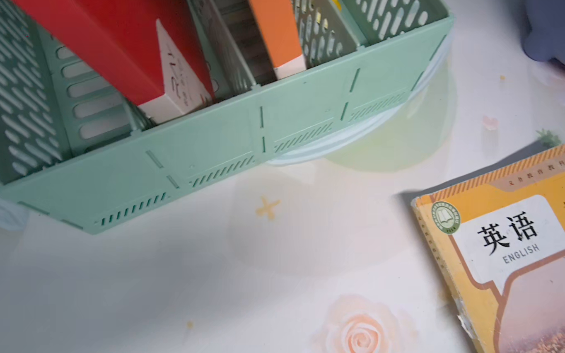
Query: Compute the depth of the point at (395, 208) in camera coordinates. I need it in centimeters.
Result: 25.2
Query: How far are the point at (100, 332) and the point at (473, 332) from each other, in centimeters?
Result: 29.7
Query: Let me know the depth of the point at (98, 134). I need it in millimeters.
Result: 278
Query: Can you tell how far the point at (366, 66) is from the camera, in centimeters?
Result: 20.9
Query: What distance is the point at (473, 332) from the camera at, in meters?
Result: 0.204
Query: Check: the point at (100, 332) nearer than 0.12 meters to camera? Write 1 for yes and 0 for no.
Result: 0
